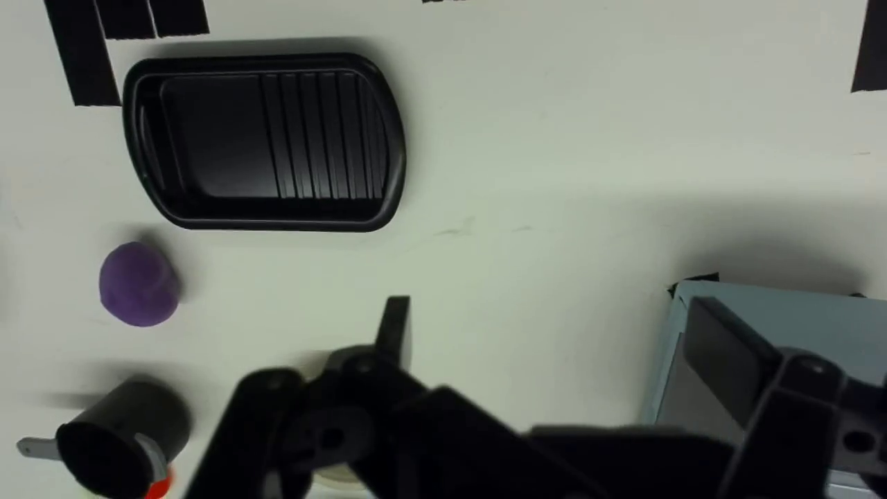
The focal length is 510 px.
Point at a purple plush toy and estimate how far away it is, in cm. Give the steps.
Pixel: (138, 283)
Opposite edges: (140, 241), (140, 326)
Apparent size = 326 - 241 = 85 px
Real size ≈ 8.6 cm
Distance = focal length · real size / apparent size = 510 · 8.6 / 85 = 51.6 cm
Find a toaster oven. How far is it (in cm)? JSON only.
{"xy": [822, 318], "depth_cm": 41.0}
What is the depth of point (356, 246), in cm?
49.9
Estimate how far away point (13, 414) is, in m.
0.668
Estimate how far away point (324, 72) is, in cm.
43.0
